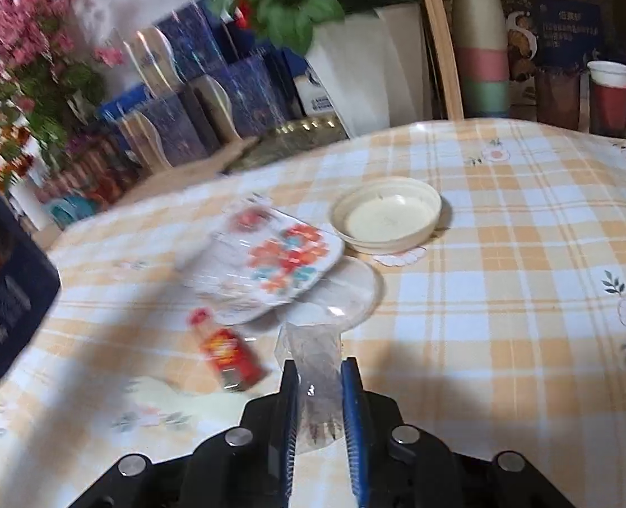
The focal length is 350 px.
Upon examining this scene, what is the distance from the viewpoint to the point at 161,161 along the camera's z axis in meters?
0.733

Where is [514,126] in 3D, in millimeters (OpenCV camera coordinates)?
(235, -157, 338)

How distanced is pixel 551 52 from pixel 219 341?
0.666m

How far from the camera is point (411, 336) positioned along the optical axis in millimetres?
188

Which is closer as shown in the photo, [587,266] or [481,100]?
[587,266]

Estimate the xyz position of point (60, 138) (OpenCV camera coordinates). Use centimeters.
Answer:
(-77.4, -37.7, 81.3)

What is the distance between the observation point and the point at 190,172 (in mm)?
653

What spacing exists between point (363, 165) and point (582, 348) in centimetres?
28.7

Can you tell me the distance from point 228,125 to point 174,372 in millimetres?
596

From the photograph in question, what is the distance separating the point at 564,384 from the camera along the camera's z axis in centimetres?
13.2

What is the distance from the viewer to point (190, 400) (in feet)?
0.646

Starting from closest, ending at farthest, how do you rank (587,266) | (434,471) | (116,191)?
(434,471) → (587,266) → (116,191)

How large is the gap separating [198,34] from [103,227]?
1.311 feet

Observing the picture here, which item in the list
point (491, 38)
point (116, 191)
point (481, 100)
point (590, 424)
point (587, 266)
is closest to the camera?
point (590, 424)

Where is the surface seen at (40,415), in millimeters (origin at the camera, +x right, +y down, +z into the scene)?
(-259, 143, 221)

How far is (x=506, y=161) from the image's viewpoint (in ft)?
0.989

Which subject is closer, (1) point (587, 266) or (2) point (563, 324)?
(2) point (563, 324)

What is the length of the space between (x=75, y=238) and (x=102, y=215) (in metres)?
0.071

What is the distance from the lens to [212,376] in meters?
0.209

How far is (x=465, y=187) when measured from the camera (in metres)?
0.287

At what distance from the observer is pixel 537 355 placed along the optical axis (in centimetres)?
15.1

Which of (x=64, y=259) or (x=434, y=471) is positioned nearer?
(x=434, y=471)

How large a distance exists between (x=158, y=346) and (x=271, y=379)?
0.358ft
